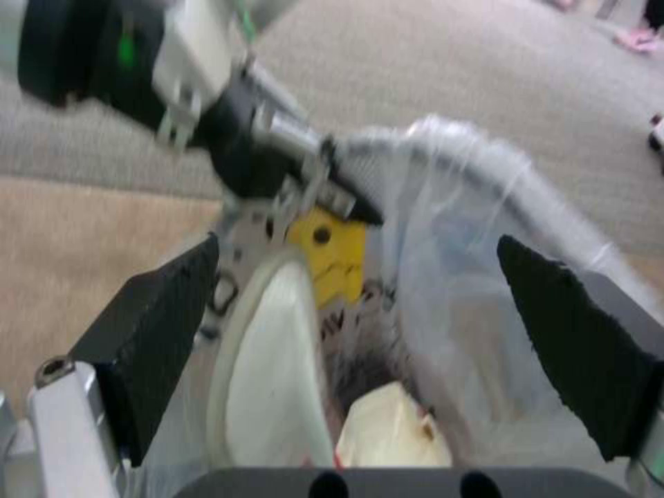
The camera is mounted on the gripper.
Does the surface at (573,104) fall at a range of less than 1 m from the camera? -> no
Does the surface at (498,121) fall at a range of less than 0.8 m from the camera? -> no
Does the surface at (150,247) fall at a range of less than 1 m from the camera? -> yes
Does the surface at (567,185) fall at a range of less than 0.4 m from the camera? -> no
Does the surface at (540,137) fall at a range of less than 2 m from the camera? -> yes
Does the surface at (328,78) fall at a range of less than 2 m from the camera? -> yes
